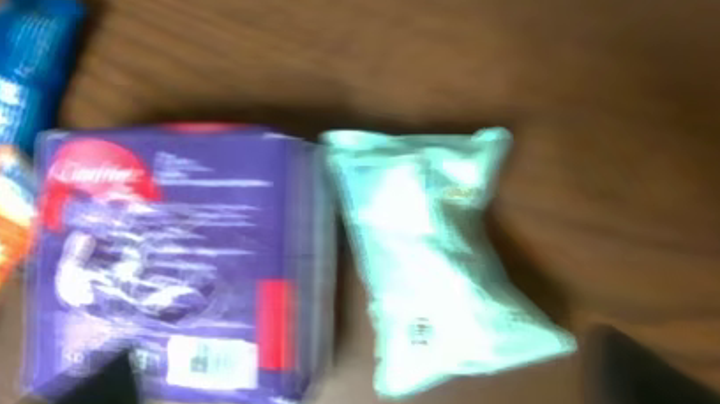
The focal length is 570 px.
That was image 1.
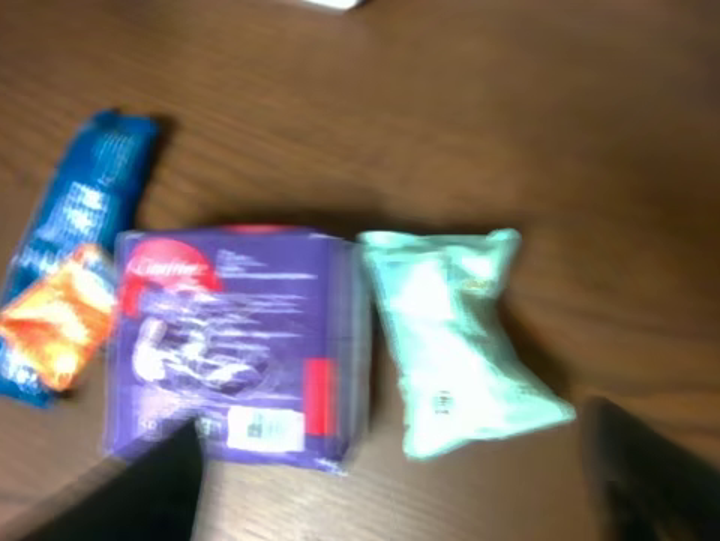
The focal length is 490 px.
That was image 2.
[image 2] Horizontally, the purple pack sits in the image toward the left.
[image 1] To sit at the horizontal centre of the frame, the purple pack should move right.
